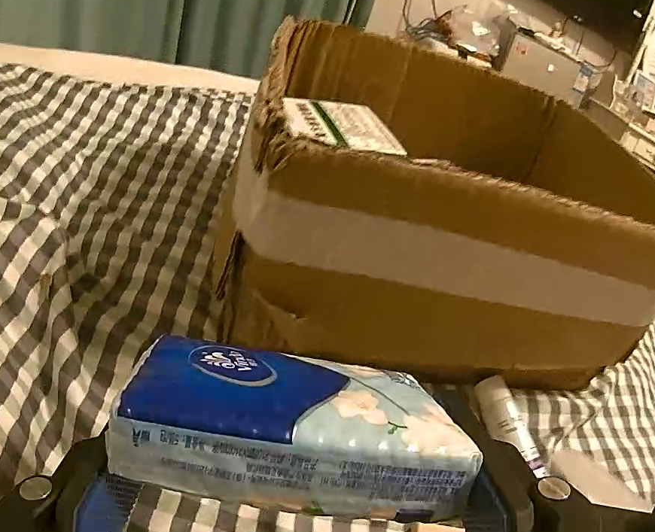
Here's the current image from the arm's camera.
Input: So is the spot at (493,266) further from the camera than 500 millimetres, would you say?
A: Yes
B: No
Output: B: No
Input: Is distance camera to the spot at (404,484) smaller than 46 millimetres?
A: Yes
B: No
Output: B: No
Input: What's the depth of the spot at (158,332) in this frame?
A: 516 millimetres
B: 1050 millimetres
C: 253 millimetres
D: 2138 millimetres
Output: C: 253 millimetres
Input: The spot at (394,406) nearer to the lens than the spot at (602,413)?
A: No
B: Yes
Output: B: Yes
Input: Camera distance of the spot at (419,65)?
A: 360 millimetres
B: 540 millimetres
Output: A: 360 millimetres
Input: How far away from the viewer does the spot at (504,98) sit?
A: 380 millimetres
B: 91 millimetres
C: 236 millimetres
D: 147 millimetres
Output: A: 380 millimetres
